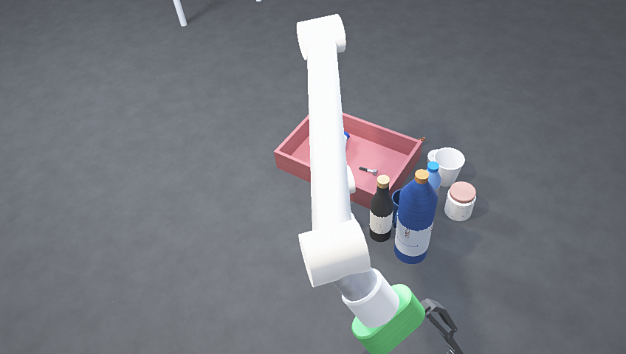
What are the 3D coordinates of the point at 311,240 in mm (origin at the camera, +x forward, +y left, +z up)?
(614, 1, -84)

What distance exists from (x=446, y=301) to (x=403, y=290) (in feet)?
1.75

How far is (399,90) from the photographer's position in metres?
1.73

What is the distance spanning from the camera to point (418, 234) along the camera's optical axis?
113.9cm

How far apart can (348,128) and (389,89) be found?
0.28 m

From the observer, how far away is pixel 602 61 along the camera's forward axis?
5.747 feet

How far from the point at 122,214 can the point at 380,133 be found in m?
0.84

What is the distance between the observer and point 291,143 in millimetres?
1515

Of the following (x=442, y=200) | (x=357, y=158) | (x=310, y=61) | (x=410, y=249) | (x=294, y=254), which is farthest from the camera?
(x=357, y=158)

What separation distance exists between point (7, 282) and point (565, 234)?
1.54 meters

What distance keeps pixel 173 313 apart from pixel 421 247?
65.7 centimetres

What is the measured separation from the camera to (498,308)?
114.6 centimetres

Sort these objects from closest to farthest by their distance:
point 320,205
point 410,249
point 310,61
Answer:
point 320,205 → point 310,61 → point 410,249

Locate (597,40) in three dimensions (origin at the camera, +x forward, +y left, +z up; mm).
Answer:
(1839, -1119, 536)

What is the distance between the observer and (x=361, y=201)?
1373 millimetres

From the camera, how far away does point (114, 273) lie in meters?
1.29

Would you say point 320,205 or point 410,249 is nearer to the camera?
point 320,205

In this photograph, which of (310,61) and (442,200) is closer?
(310,61)

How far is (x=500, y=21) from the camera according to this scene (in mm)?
1983

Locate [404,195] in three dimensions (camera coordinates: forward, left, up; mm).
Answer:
(1087, -212, -42)

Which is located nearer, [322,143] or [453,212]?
[322,143]

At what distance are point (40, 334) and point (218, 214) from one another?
0.55 meters

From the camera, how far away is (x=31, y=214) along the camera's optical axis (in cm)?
145.7
